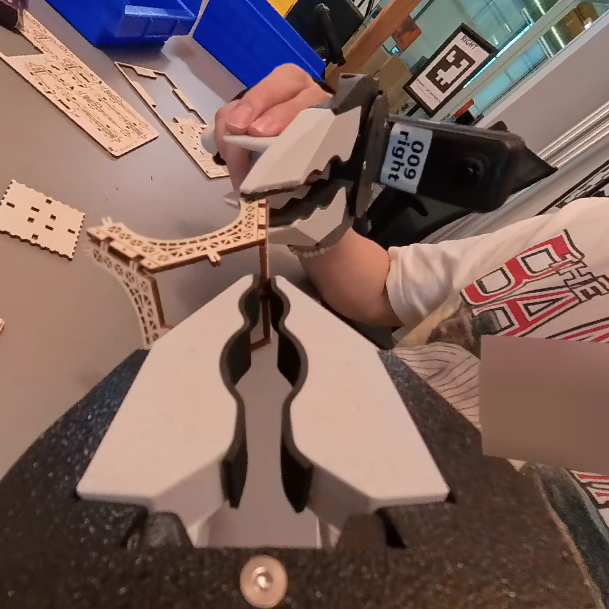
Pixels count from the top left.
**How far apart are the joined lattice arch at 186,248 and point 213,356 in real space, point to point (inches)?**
I get 2in.

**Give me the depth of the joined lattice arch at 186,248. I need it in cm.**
Around 13cm.

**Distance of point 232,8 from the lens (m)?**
Somewhere near 0.64m.

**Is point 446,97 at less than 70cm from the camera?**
No

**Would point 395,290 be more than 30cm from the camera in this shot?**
Yes

